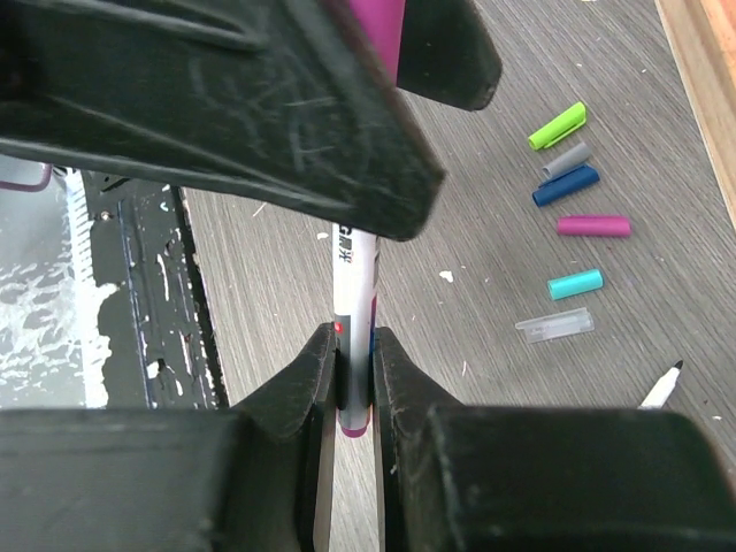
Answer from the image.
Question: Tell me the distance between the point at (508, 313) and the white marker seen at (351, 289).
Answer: distance from the point at (508, 313) to the white marker seen at (351, 289) is roughly 216 mm

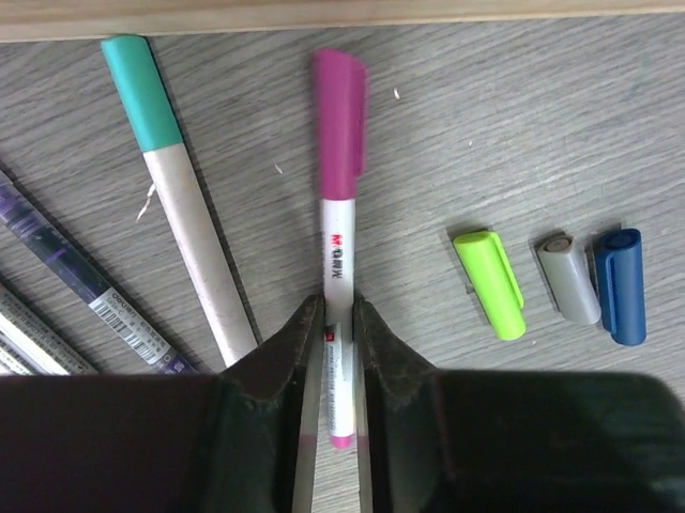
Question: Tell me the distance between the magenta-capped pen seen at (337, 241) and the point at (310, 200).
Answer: distance from the magenta-capped pen seen at (337, 241) to the point at (310, 200) is roughly 18 mm

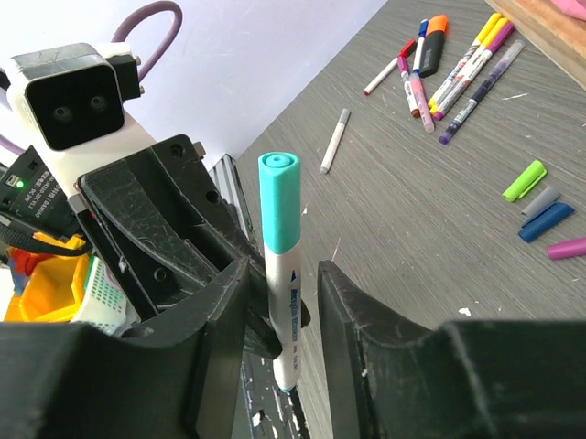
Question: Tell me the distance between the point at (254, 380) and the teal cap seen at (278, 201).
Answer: distance from the point at (254, 380) to the teal cap seen at (278, 201) is roughly 388 mm

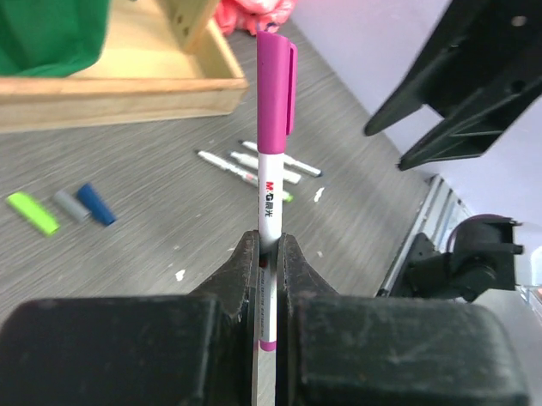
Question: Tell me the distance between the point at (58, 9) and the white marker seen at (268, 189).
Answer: distance from the point at (58, 9) to the white marker seen at (268, 189) is roughly 241 mm

